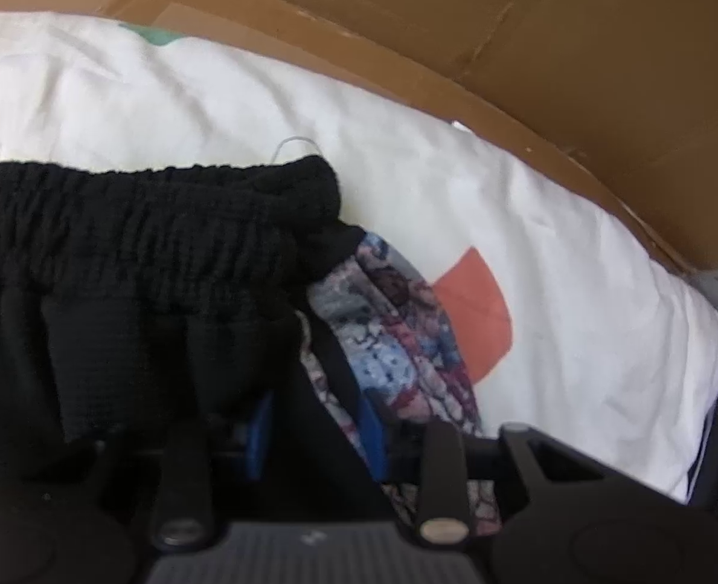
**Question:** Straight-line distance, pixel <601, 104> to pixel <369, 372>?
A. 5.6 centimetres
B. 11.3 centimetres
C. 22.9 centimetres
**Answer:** C

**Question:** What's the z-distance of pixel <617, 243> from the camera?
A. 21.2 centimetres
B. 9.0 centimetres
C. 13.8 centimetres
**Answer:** A

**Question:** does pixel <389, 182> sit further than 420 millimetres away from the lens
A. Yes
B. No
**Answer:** B

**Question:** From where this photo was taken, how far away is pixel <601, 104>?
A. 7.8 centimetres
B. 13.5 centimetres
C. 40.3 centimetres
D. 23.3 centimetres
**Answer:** D

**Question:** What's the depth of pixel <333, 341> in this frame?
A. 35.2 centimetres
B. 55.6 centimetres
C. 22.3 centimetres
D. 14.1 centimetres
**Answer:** D

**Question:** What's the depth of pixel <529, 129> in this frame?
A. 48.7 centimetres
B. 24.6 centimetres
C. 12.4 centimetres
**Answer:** B

